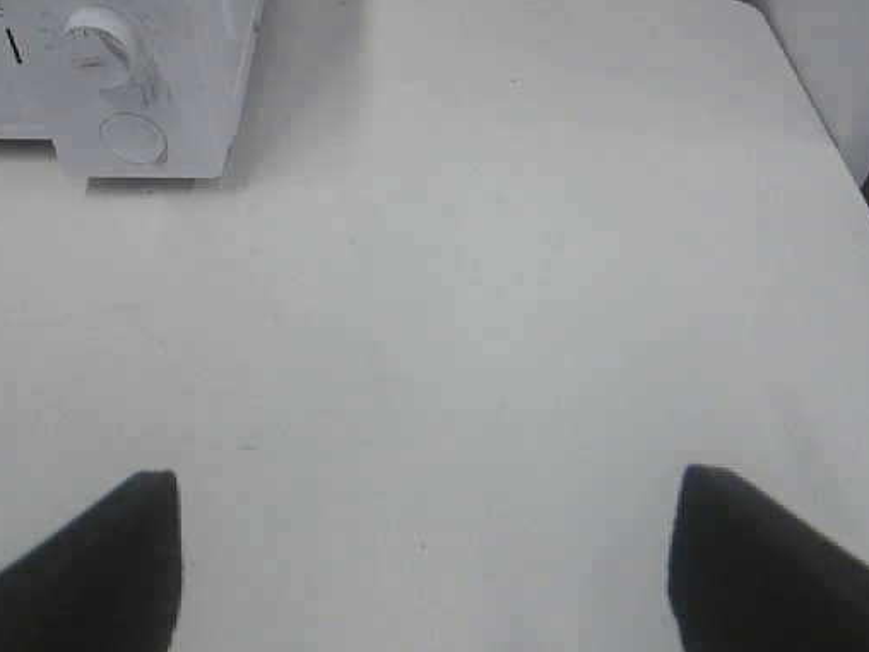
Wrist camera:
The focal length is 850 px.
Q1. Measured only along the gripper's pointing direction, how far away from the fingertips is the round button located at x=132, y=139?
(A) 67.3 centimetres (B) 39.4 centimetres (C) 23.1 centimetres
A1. B

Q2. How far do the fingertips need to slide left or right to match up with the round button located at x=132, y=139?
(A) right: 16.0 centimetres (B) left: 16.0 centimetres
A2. B

